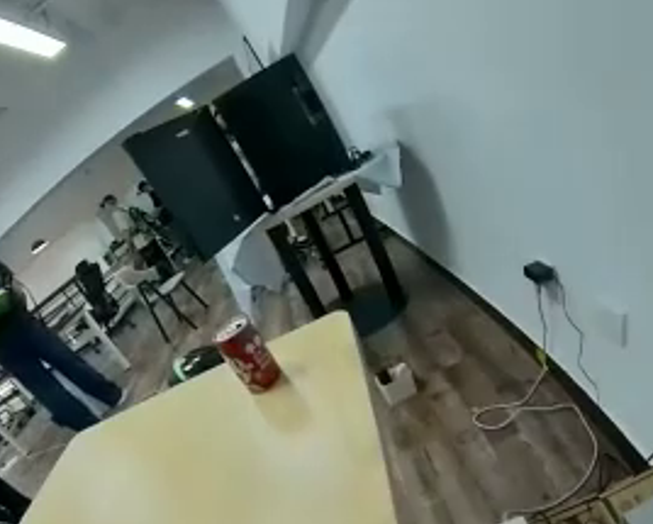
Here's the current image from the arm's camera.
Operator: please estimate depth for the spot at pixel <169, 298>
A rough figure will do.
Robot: 10ft.
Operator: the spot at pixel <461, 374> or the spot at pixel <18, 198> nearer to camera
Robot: The spot at pixel <461, 374>.
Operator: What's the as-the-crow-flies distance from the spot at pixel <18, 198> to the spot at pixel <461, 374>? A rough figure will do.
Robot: 18ft.
